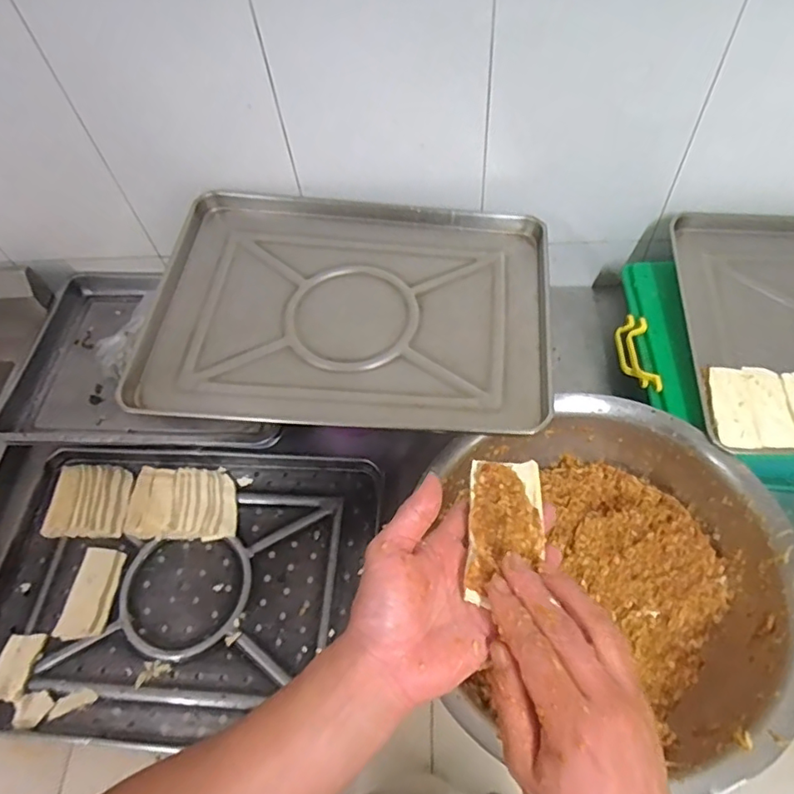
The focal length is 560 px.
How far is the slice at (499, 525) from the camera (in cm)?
42.3
